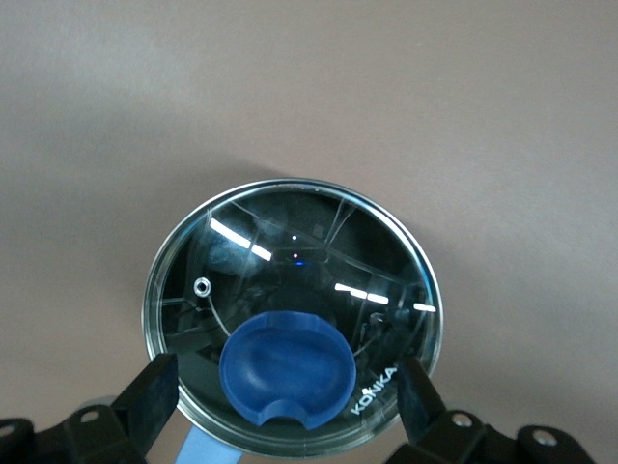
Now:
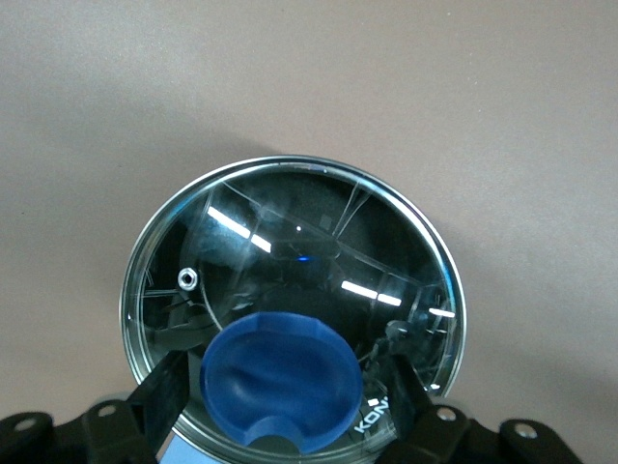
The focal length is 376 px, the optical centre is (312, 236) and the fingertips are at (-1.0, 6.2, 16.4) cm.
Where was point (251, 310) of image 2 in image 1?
[259, 310]
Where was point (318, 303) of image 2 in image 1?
[315, 302]
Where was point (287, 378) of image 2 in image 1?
[293, 367]
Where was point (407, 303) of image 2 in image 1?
[393, 300]
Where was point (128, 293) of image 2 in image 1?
[150, 302]
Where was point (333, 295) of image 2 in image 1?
[328, 296]
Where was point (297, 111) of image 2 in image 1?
[289, 134]
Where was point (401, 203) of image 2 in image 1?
[381, 215]
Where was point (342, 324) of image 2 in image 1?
[337, 320]
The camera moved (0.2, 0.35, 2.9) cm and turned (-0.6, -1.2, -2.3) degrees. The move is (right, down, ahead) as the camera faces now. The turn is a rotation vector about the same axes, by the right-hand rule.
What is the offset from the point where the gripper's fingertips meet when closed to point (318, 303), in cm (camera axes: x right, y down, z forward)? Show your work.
Same point in image 1: (315, 302)
Lens distortion: small
Without the rotation = (315, 302) rotated by (0.6, 1.2, 2.3) degrees = (320, 298)
Parallax in y = 298 - 303 = -5 px, too small to triangulate
Depth ≈ 24.8 cm
Right of the camera = (x - centre x) · depth / focal length = (318 - 312) · 24.8 / 376 = 0.4 cm
Down from the camera = (y - centre y) · depth / focal length = (303 - 236) · 24.8 / 376 = 4.4 cm
Offset = (right, down, depth) - fingertips = (0.4, 4.4, 24.8) - (-1.0, 6.2, 16.4) = (1.4, -1.8, 8.4) cm
Between the fingers? no
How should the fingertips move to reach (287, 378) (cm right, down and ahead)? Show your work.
Same point in image 1: (293, 367)
Lens distortion: small
Without the rotation = (293, 367) rotated by (0.6, 1.2, 2.3) degrees = (296, 362)
Parallax in y = 362 - 378 = -16 px
Pixels from centre = 362 - 236 = 126 px
Depth = (focal length · move down - pixels from centre · move ahead) / parallax = (376 · 0.35 - 126 · 2.9) / (-16) = (131.6 - 365.4) / (-16) = -233.8 / (-16) = 14.6 cm
Right of the camera = (x - centre x) · depth / focal length = (287 - 312) · 14.6 / 376 = -1.0 cm
Down from the camera = (y - centre y) · depth / focal length = (378 - 236) · 14.6 / 376 = 5.5 cm
Offset = (right, down, depth) - fingertips = (-1.0, 5.5, 14.6) - (-1.0, 6.2, 16.4) = (0.0, -0.7, -1.8) cm
Between the fingers? yes
